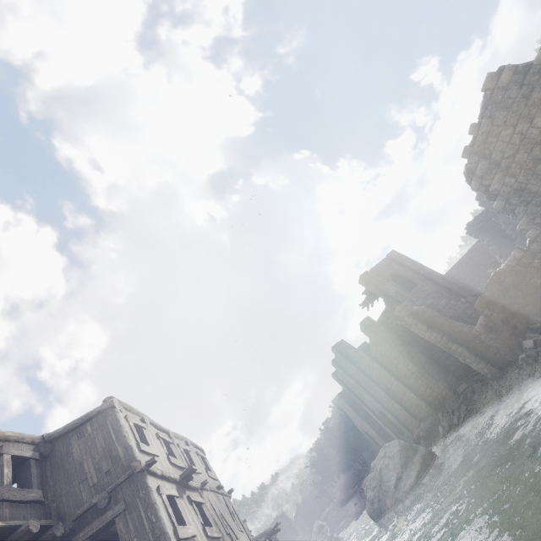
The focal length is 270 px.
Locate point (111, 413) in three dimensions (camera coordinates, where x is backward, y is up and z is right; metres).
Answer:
(-9.17, -4.86, -5.40)

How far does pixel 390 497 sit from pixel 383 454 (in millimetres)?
2821

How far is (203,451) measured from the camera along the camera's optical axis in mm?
15789

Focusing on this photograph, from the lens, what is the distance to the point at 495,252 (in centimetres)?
2517

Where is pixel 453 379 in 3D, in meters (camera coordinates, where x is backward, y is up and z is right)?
(-21.70, -8.78, 14.68)

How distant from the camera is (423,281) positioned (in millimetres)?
28797

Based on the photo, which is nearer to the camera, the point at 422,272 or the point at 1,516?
the point at 1,516

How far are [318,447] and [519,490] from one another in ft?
256

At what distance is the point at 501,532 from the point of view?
26.6 ft

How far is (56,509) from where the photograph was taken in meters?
7.48

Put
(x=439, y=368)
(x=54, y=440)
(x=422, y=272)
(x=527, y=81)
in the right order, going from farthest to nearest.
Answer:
(x=422, y=272)
(x=439, y=368)
(x=527, y=81)
(x=54, y=440)

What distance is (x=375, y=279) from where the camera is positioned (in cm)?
2977

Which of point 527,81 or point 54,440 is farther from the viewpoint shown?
point 527,81

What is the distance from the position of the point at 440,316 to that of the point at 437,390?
751 cm

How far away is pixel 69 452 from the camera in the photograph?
338 inches

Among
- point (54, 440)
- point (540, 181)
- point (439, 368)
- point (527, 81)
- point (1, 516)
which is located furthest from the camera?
point (439, 368)

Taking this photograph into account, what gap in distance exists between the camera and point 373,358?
94.6 ft

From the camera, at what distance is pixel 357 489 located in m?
54.6

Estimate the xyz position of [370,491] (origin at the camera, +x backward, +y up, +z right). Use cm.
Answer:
(-2261, -1848, 837)

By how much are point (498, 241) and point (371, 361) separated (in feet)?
55.2

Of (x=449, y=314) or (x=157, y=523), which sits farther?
(x=449, y=314)

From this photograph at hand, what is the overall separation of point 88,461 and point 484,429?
19.2m

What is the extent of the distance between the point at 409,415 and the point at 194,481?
86.5 feet
